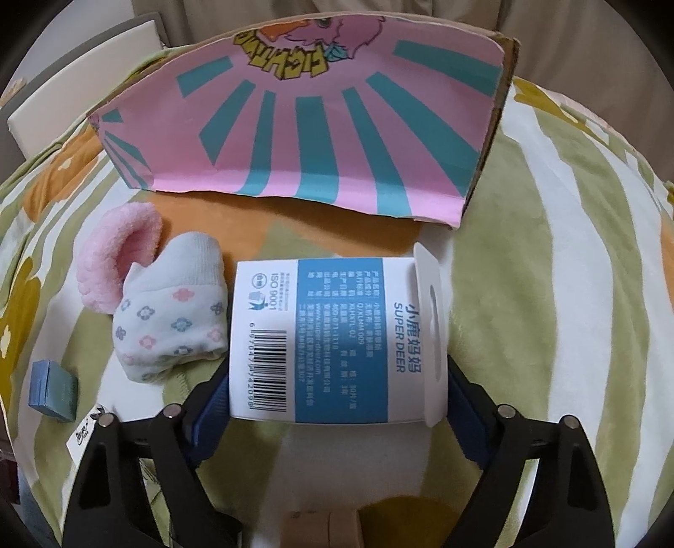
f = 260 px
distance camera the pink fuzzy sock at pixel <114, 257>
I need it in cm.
Depth: 10.3cm.
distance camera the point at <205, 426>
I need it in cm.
Depth: 6.7cm.
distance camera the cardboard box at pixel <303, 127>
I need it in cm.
Depth: 10.1cm.
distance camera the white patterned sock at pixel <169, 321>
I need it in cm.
Depth: 9.3cm.
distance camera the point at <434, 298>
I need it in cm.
Depth: 9.4cm.
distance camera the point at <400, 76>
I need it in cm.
Depth: 6.7cm.
